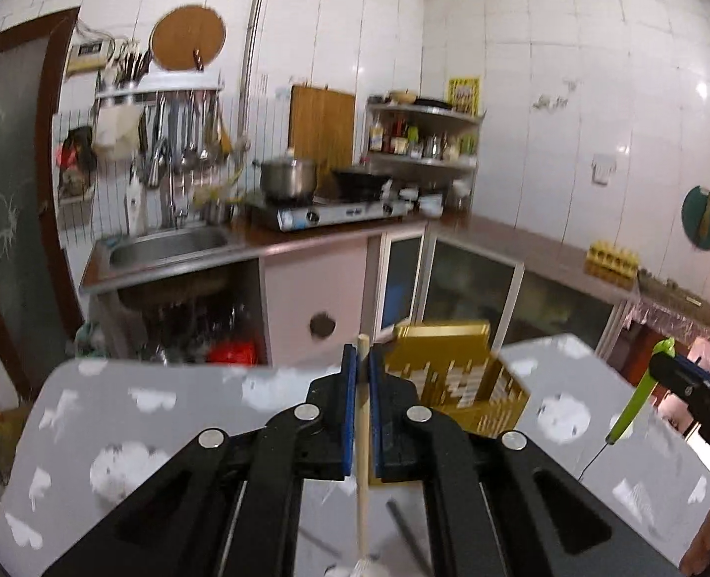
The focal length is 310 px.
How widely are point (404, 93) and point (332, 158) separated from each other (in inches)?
22.99

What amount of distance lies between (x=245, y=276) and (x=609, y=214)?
184.4 centimetres

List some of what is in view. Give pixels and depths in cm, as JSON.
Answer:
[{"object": "dark utensil", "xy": [409, 538], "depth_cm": 22.6}, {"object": "wooden chopstick", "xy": [362, 463], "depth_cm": 11.3}]

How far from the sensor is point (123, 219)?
1.052 meters

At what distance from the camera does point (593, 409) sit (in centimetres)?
36.8

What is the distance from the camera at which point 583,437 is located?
0.322 metres

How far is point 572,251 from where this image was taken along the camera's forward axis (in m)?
1.316

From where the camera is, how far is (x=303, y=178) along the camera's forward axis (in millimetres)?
1181

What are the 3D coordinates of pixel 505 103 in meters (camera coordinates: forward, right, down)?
(1.491, 0.935, -1.148)

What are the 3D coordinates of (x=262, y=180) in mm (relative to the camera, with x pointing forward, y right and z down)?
(1173, -385, -443)

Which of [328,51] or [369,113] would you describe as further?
[369,113]

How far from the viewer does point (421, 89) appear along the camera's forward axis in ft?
6.228

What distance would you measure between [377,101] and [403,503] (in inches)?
77.17

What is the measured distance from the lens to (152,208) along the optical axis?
112.3 cm

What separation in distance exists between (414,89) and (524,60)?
0.864 metres

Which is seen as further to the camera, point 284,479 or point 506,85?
point 506,85

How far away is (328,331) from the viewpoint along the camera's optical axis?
1.419 meters
